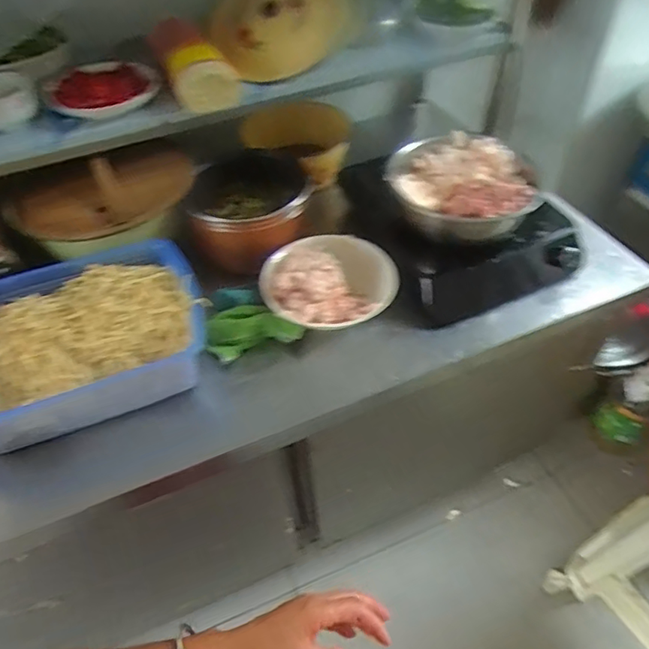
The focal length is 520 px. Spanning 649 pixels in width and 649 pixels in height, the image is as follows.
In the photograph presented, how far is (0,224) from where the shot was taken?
2.917 feet

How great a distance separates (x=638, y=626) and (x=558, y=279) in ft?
2.88

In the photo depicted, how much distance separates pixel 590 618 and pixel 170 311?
4.125ft

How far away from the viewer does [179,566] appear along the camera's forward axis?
94.4cm

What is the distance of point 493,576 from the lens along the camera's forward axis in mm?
1408

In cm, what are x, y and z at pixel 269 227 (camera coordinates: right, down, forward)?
(-9.9, -17.4, 93.6)

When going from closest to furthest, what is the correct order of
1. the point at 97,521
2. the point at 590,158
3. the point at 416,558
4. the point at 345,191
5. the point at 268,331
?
the point at 97,521
the point at 268,331
the point at 345,191
the point at 416,558
the point at 590,158

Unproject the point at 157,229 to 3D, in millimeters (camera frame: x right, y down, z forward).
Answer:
(-297, -169, 924)

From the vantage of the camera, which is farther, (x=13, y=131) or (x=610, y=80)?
(x=610, y=80)

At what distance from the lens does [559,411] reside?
1326mm

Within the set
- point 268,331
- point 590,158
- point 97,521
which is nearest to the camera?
point 97,521

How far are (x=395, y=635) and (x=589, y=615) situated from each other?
48.8 cm

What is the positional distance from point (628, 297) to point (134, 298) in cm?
86.3

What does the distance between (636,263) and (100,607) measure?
3.872 feet

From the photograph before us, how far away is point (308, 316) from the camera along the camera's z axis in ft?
2.76

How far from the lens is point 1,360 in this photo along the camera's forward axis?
0.79m

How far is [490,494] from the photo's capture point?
58.44 inches

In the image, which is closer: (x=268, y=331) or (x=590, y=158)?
(x=268, y=331)

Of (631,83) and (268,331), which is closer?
(268,331)

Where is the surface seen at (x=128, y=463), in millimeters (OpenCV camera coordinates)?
(-289, 206, 769)

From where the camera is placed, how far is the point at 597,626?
4.172 feet

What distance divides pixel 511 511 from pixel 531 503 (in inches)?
2.52

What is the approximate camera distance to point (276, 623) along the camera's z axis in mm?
460
